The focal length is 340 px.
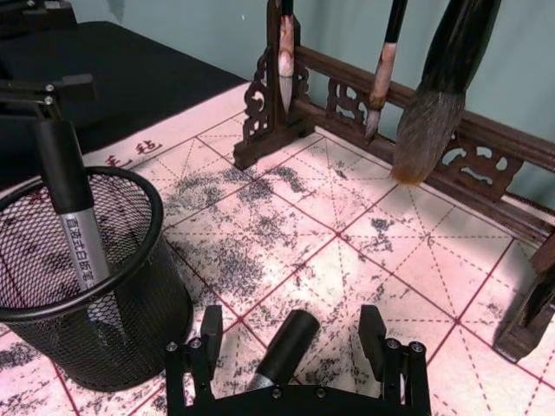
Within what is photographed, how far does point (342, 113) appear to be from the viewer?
0.896 feet

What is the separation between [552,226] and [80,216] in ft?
0.85

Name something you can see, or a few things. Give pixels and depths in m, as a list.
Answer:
- marker (288, 344): 0.196 m
- holder (130, 329): 0.165 m

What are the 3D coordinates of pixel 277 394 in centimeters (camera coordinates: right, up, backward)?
(0.1, -5.7, -10.3)

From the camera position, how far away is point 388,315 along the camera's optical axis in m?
0.22

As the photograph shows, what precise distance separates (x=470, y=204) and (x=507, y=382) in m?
0.11

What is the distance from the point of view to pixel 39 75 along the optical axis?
1.604 feet

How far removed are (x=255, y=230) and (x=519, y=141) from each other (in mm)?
182

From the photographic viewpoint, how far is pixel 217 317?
15.0 cm

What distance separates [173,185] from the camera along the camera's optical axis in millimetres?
316

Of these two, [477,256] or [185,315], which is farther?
[477,256]

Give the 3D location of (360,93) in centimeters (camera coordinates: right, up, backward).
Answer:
(6.1, 8.3, -24.6)

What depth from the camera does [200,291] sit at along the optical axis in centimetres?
23.7

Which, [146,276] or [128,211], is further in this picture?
[128,211]

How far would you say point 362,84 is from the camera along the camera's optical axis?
0.774ft

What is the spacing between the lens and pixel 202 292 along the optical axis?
236mm

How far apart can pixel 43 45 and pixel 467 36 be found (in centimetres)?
66.3

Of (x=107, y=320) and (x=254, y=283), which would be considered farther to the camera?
(x=254, y=283)
